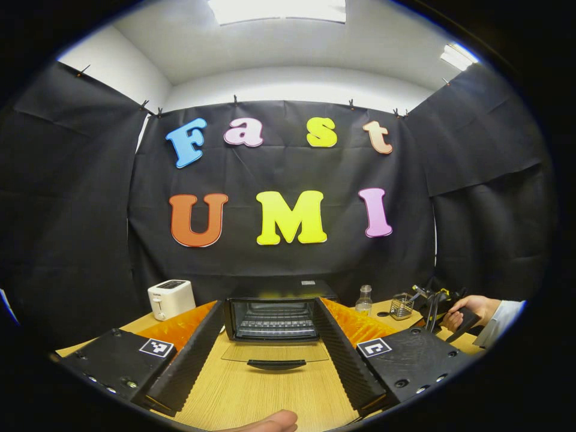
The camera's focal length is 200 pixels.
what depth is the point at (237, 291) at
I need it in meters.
Looks like 0.531 meters.
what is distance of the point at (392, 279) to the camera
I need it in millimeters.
Approximately 853 millimeters.
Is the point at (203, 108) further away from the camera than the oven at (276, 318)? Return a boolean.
true
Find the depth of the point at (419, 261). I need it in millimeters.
Around 863 millimeters.
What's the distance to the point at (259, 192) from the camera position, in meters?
0.930 meters or so.
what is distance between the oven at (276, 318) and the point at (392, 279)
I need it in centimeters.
Somewhere around 65.0 centimeters.
